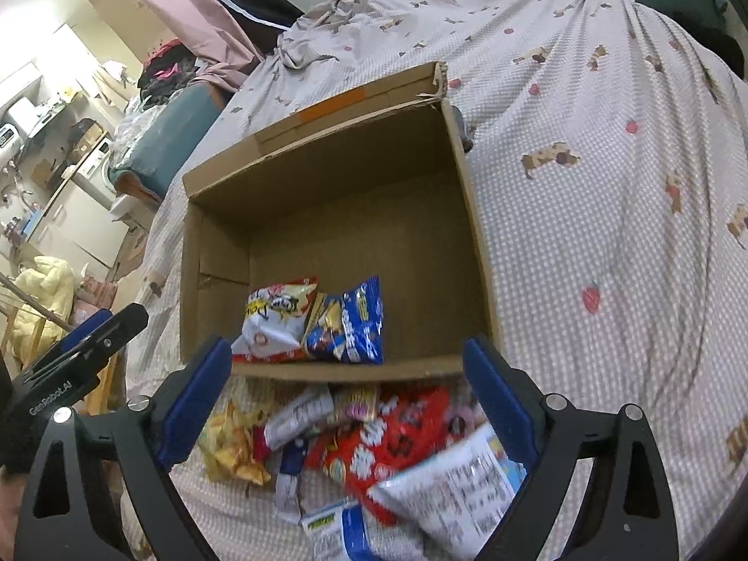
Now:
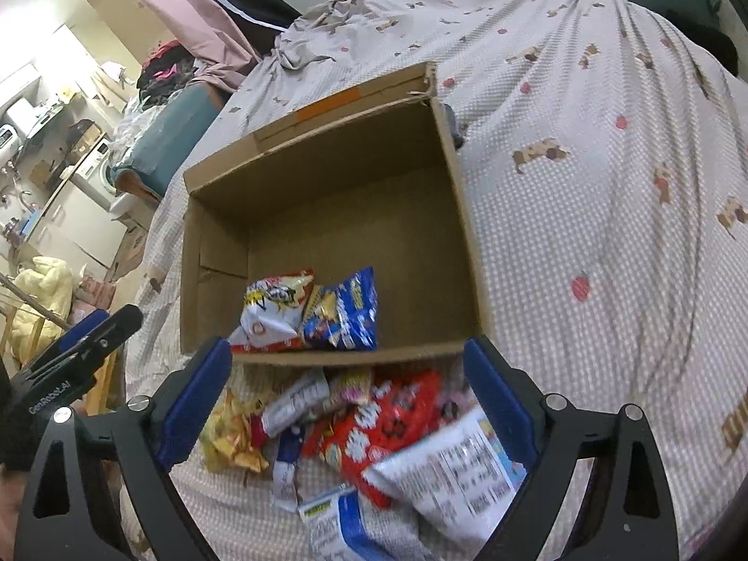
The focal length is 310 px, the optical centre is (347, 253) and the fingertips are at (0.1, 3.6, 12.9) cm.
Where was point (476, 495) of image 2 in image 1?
[483, 515]
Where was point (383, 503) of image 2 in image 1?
[388, 521]
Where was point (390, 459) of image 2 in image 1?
[396, 478]
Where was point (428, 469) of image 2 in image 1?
[435, 489]
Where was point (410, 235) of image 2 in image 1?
[417, 243]
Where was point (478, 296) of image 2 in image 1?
[489, 308]
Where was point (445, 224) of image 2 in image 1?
[454, 233]
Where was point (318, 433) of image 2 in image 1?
[322, 446]
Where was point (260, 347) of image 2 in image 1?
[262, 358]
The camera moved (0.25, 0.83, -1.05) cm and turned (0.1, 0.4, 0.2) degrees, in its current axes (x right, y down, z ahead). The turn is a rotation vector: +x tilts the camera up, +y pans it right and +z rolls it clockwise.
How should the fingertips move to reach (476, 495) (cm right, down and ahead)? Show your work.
Same point in image 1: (483, 515)
Lens distortion: too large to triangulate
Estimated depth ~ 11.7 cm
Right of the camera ~ 6.9 cm
Down from the camera ~ 12.9 cm
Offset = (right, down, depth) - fingertips = (6.9, 12.9, 11.7) - (0.1, 3.6, 12.9) = (6.8, 9.3, -1.2) cm
Between the fingers? no
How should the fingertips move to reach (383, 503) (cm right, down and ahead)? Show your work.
Same point in image 1: (388, 521)
Lens distortion: too large to triangulate
Estimated depth ~ 15.5 cm
Right of the camera ~ 2.4 cm
Down from the camera ~ 16.6 cm
Offset = (right, down, depth) - fingertips = (2.4, 16.6, 15.5) - (0.1, 3.6, 12.9) = (2.3, 13.0, 2.6) cm
Between the fingers? no
